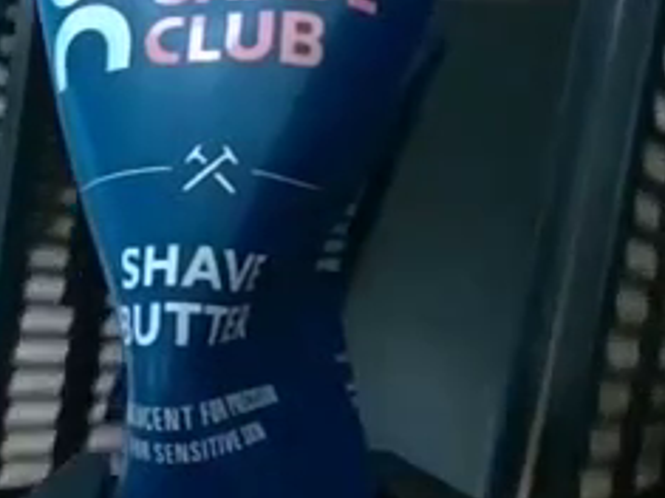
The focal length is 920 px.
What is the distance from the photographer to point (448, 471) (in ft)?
0.64

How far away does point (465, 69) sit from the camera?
0.20 m

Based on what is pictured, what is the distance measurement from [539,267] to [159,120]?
0.262 ft

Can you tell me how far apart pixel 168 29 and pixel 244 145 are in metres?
0.01

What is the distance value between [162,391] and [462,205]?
129mm

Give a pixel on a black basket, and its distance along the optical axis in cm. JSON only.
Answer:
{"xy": [592, 267], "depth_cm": 13.6}

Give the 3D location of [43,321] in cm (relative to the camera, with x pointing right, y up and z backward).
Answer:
(-6.1, -1.5, -18.9)

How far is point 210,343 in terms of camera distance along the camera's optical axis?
0.249ft

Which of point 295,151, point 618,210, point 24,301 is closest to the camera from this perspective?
point 295,151

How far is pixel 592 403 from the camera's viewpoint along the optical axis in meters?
0.14

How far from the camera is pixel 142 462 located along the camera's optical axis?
0.08 m

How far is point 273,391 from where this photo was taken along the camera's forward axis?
0.08 meters

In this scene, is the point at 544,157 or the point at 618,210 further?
the point at 544,157

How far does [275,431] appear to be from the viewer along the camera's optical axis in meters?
0.08

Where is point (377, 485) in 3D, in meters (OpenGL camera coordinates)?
(0.004, -0.024, -0.095)

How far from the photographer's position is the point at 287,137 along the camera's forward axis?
7.5 cm

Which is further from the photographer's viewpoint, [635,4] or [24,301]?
[24,301]

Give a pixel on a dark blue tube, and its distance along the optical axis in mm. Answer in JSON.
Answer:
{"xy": [236, 267], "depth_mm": 75}

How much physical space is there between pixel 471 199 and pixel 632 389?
0.195 ft
